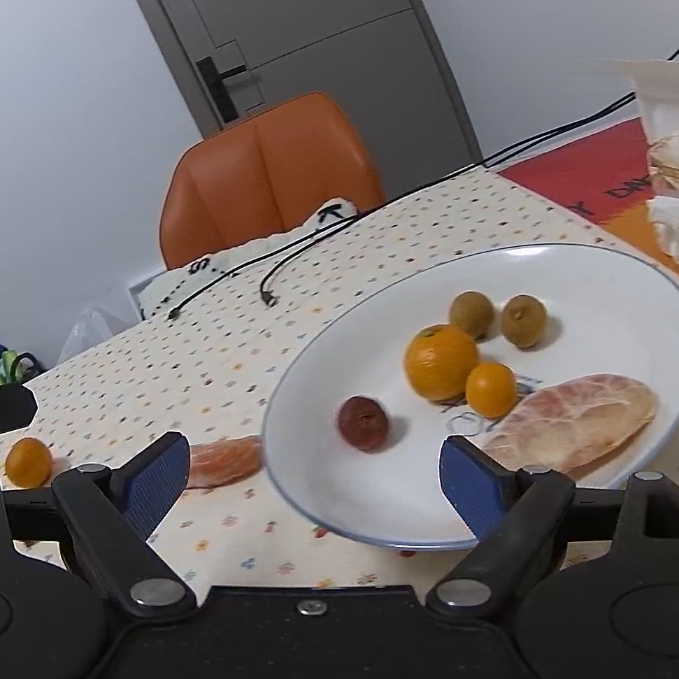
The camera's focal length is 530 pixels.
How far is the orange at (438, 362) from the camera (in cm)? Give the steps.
True size ≈ 3.9 cm
Opposite edges: (423, 397), (455, 327)
Size in pixels = √((455 - 423)² + (397 - 327)²) = 77 px
Distance = focal length × true size / size in pixels = 530 × 3.9 / 77 = 26.8 cm
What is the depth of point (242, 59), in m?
1.60
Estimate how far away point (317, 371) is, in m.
0.29
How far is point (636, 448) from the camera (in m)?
0.16
